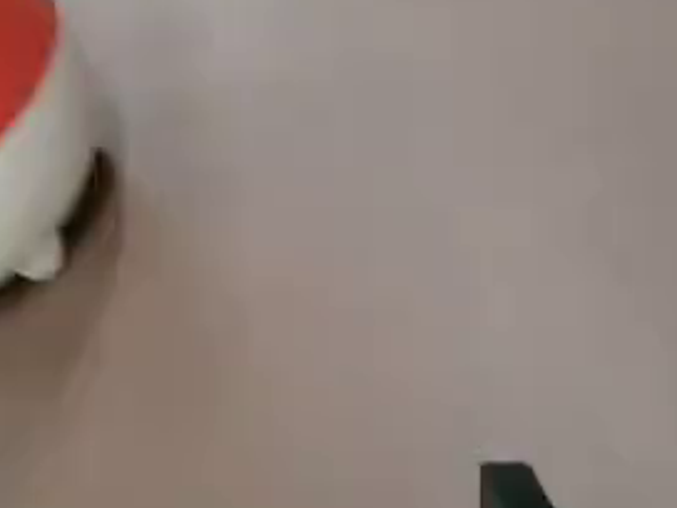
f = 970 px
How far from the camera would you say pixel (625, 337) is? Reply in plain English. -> It's roughly 329 mm from the lens.
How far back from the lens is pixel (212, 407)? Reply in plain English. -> I'd say 366 mm.
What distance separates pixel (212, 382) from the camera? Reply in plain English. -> I'd say 374 mm.
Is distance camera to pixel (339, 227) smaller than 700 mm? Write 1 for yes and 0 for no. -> 1
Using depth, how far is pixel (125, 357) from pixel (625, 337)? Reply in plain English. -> Looks like 194 mm.
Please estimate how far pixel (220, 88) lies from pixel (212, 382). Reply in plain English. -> 185 mm or so.
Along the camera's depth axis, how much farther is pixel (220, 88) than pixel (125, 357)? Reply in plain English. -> Looks like 101 mm.
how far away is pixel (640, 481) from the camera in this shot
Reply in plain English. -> I'd estimate 297 mm.
